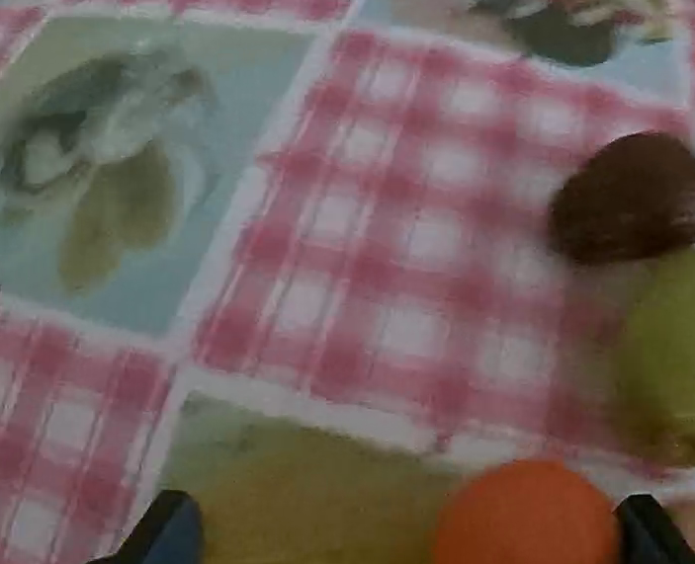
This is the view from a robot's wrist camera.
Judging from the image, how far is pixel (555, 93) from the orange fruit seen at (524, 551) in m? Format: JSON
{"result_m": 0.144}
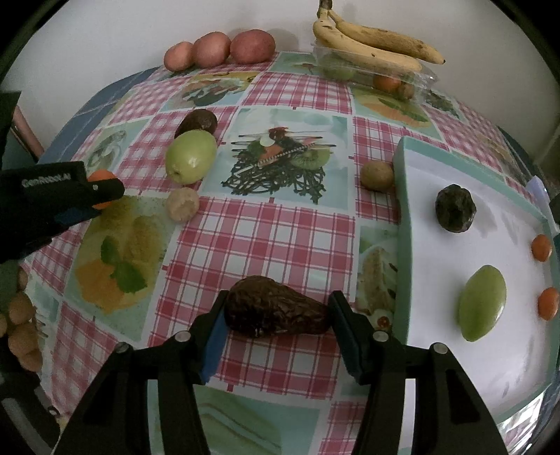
Judging from the image, how far is the brown kiwi seen at (377, 175) from the dark brown avocado seen at (277, 312) in m? Format: JSON
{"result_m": 0.119}
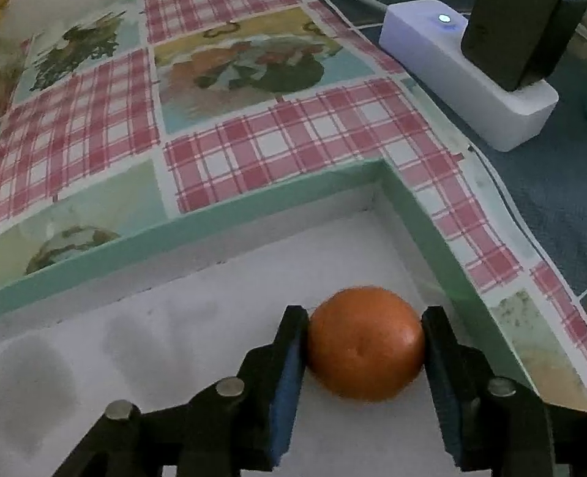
Judging from the image, how far is the power strip seen at (468, 89) from the orange seen at (365, 343) in m? Format: JSON
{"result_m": 0.149}
